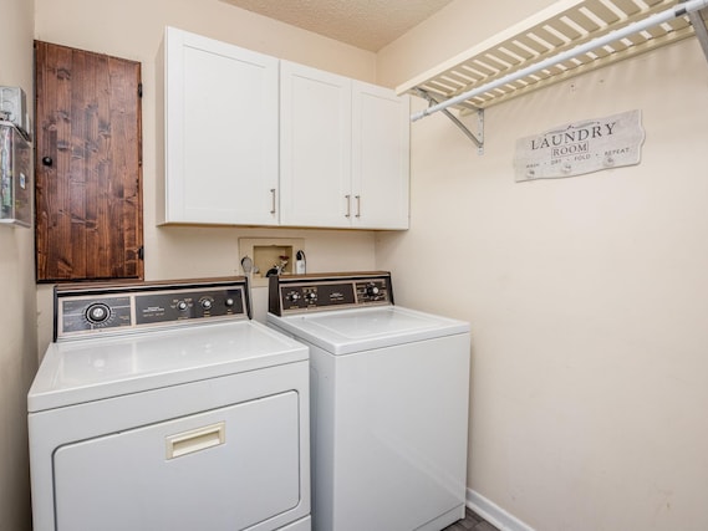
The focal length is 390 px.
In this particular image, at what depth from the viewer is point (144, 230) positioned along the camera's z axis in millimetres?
1874

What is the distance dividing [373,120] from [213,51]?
0.87 metres

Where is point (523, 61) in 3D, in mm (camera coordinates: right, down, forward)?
(686, -826, 1568)

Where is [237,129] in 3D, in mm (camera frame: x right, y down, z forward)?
(-522, -606, 1742)

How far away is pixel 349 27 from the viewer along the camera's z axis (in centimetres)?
227

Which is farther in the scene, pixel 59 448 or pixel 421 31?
pixel 421 31

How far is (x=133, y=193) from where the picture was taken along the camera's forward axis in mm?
1826

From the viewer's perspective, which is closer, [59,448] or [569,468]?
[59,448]

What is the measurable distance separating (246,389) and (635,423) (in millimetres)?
1377

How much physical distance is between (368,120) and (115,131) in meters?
1.24

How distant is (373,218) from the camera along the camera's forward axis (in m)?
2.19

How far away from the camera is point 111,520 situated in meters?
1.08

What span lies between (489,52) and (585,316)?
1.07m

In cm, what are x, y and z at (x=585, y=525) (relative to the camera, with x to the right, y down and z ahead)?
(92, 103, 153)

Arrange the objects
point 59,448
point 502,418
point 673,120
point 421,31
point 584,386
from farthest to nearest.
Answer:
point 421,31
point 502,418
point 584,386
point 673,120
point 59,448

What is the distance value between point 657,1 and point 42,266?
240 cm

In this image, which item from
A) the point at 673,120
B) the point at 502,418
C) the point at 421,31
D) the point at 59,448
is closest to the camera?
the point at 59,448

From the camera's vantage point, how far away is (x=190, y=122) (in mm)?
1640

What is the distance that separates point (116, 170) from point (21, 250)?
21.1 inches

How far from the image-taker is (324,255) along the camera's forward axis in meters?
2.43

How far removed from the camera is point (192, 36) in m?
1.63

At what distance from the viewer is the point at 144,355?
4.39 feet
